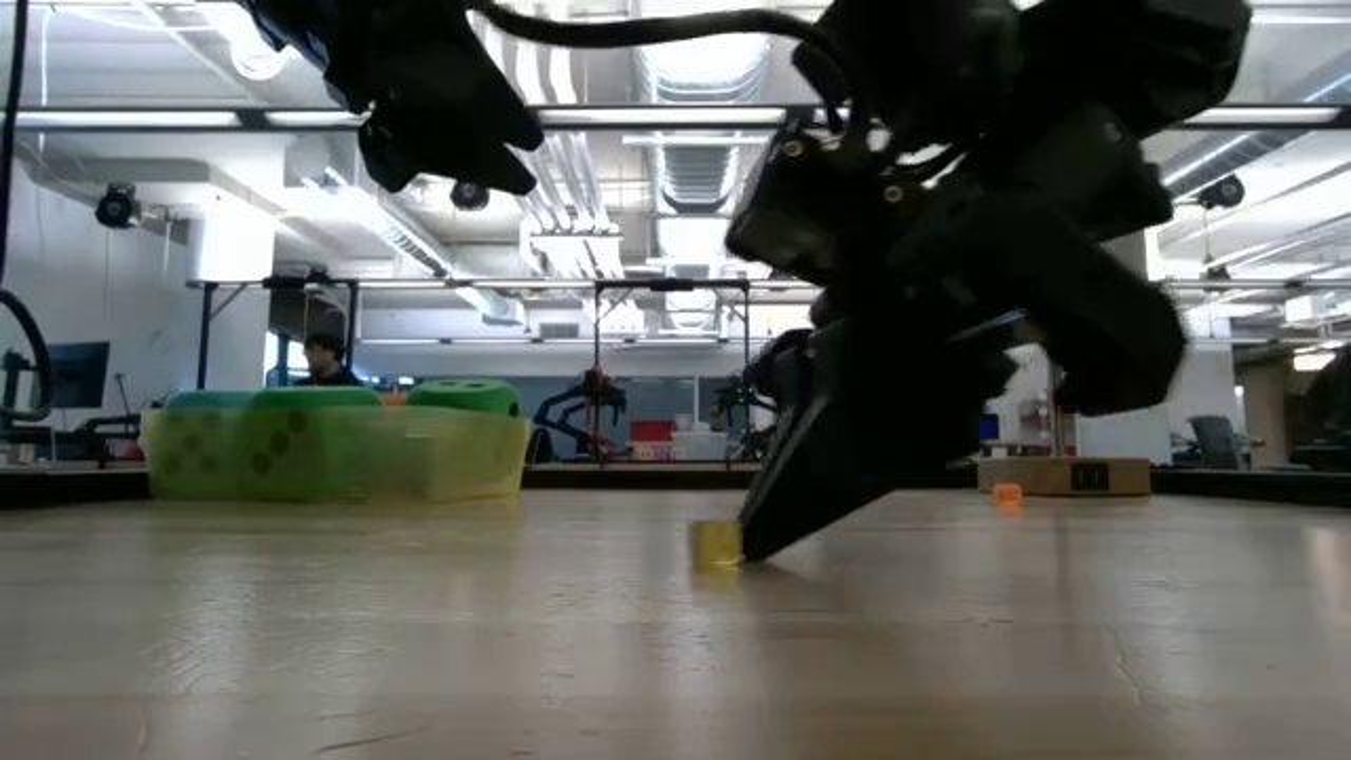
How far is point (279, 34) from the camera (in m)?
0.325
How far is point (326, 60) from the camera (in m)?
0.315
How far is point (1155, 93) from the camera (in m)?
0.262
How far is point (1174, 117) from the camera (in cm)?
26.4
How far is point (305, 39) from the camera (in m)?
0.314
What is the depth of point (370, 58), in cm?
28.4
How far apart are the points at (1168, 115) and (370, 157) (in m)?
0.375
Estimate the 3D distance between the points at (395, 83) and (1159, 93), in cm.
30.8
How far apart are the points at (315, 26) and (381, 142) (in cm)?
7.9
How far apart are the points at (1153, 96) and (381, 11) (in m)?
0.302
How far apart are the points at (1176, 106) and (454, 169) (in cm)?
32.0
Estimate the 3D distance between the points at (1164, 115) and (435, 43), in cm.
29.8
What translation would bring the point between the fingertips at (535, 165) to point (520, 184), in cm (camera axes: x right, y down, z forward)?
-1.2, 0.4, 1.9
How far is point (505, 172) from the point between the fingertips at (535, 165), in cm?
2.7
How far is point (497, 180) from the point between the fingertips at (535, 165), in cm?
2.9
